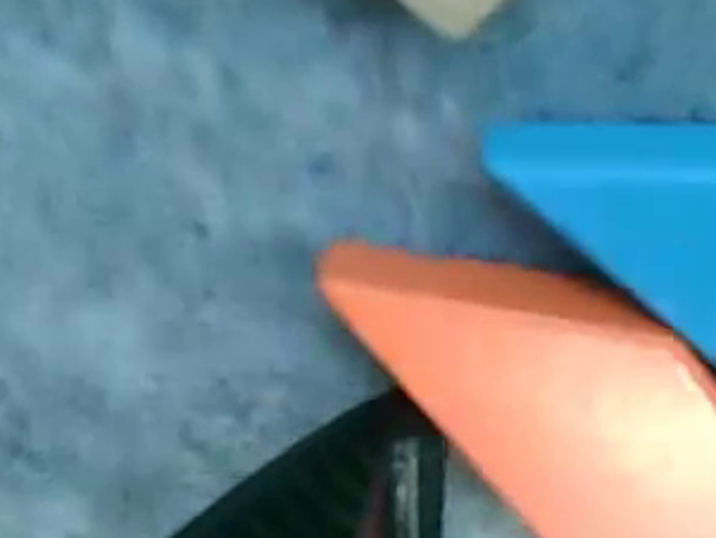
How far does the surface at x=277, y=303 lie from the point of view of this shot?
The camera sees the surface at x=277, y=303 at a depth of 4.5 in.
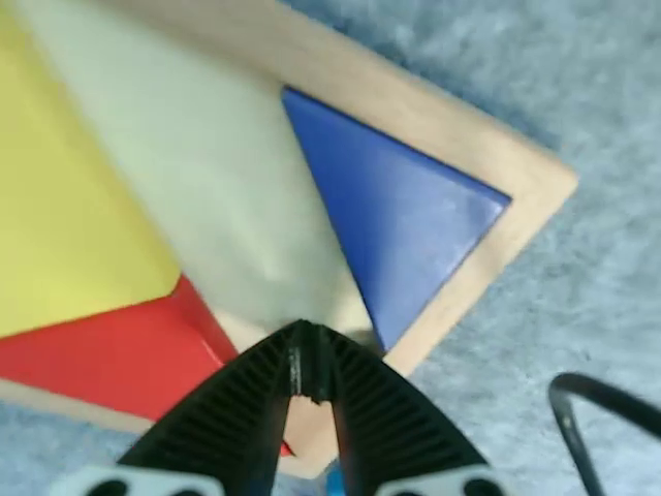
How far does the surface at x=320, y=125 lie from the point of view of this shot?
The camera sees the surface at x=320, y=125 at a depth of 3.3 in.
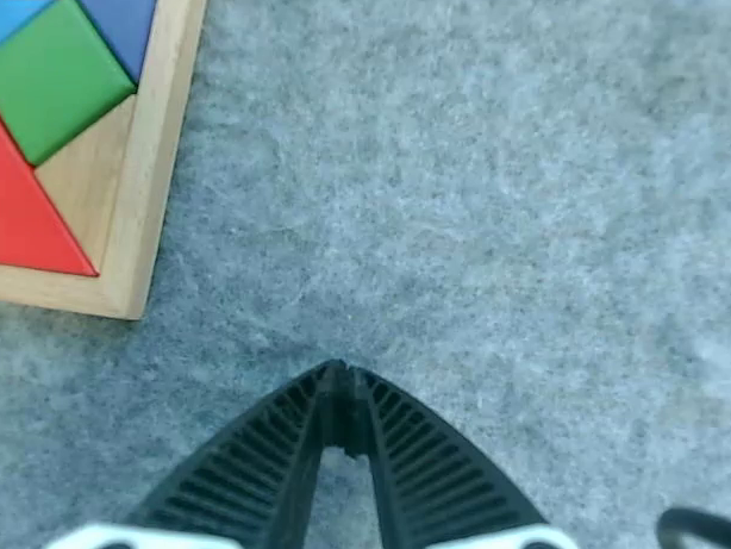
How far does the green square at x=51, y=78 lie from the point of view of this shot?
The camera sees the green square at x=51, y=78 at a depth of 5.8 in.
